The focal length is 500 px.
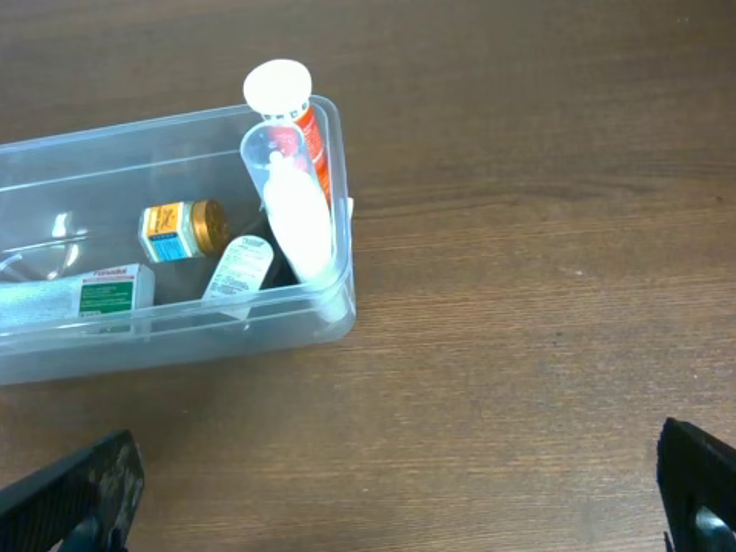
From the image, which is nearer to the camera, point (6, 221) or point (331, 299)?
point (331, 299)

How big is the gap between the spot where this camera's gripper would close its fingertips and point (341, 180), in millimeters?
201

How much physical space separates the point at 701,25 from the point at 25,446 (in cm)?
62.2

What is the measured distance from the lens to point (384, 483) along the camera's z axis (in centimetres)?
29.6

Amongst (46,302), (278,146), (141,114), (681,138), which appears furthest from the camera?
(141,114)

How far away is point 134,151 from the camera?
0.328m

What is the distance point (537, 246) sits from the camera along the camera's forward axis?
1.147 ft

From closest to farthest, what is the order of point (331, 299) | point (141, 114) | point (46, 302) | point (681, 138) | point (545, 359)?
point (331, 299), point (545, 359), point (46, 302), point (681, 138), point (141, 114)

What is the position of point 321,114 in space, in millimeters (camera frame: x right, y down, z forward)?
(-28, -96, 296)

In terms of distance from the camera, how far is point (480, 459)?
0.295 metres

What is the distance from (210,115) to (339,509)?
0.822 feet

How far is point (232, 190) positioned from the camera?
37.3 centimetres

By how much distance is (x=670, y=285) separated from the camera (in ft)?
1.064

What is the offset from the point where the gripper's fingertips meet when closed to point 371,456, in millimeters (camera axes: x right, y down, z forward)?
(1, 76, 209)

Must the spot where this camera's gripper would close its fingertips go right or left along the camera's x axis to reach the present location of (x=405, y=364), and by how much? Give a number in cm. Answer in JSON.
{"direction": "right", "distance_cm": 2.3}

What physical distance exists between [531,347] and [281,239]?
17.5cm

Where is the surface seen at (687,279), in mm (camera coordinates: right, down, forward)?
(213, 2, 324)

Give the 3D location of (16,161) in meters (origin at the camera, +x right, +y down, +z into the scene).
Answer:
(-0.231, -0.075, 0.329)

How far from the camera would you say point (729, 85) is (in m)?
0.388

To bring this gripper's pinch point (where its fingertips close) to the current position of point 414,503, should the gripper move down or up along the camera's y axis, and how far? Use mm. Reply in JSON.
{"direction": "down", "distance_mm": 98}

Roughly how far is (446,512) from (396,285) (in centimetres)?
14.8

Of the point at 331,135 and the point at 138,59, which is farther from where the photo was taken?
the point at 138,59

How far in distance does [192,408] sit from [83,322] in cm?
9.5

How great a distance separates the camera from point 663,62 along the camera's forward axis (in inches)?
16.04

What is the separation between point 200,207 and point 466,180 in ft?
0.647

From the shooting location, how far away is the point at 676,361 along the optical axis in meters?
0.303

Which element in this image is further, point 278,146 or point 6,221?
point 6,221
